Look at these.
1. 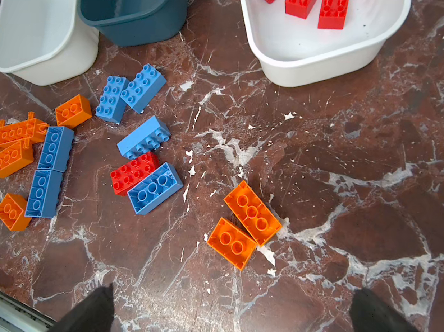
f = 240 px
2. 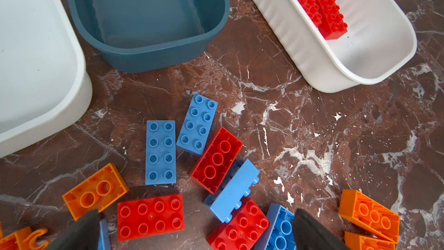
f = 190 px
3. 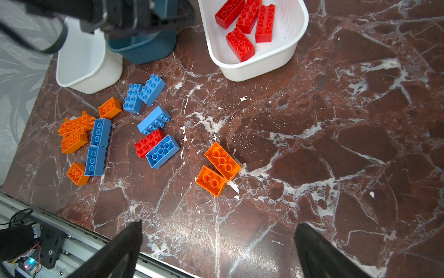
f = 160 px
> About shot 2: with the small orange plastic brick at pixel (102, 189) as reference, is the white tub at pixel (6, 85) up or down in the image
up
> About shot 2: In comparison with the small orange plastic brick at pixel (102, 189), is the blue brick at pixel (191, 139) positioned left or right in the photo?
right
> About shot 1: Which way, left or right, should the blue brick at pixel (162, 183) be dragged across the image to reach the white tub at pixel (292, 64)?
right
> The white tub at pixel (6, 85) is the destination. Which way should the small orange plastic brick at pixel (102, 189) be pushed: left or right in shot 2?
left
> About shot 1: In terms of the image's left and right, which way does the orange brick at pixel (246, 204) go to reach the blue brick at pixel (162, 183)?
left
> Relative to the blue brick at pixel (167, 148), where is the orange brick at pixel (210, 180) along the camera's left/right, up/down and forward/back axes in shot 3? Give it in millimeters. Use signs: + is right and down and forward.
90, 50, -45
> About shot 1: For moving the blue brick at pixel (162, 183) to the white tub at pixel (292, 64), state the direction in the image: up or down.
up
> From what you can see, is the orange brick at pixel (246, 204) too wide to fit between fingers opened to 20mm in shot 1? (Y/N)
Y
